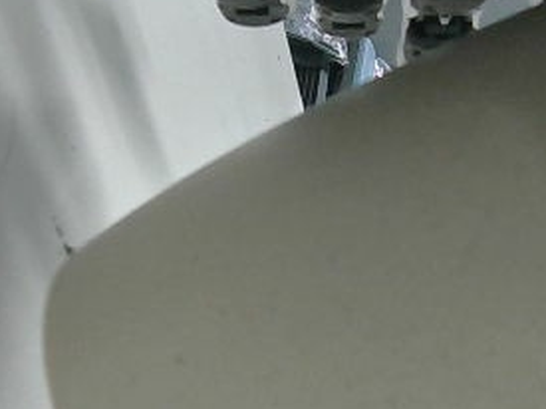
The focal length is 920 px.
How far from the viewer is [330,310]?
0.114 meters

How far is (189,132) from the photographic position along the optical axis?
1.113 ft

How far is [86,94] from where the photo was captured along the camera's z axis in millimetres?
258

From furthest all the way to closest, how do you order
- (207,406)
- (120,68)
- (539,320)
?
(120,68), (207,406), (539,320)

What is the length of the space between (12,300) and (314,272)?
11.2 centimetres

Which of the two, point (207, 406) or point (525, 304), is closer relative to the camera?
point (525, 304)

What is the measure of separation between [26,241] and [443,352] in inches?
5.27

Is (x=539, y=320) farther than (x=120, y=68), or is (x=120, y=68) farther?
(x=120, y=68)

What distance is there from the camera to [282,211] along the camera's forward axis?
11.9 centimetres

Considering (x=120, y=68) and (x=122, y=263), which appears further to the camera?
(x=120, y=68)

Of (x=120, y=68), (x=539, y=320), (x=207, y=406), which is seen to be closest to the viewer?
(x=539, y=320)

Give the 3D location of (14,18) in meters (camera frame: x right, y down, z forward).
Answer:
(-0.062, -0.045, 0.226)

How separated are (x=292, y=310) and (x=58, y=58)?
5.94 inches

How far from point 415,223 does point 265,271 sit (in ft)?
0.071

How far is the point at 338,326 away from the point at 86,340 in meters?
0.042

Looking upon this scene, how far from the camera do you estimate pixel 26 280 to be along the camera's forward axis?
0.214m

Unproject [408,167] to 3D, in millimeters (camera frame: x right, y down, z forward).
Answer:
(16, -4, 111)

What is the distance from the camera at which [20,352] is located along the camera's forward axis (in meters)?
0.208

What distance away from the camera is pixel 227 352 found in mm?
122

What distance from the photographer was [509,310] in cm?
10.3

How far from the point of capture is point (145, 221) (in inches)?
5.40

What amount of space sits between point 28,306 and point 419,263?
0.424 ft

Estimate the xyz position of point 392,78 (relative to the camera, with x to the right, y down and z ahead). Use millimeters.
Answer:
(16, -17, 123)
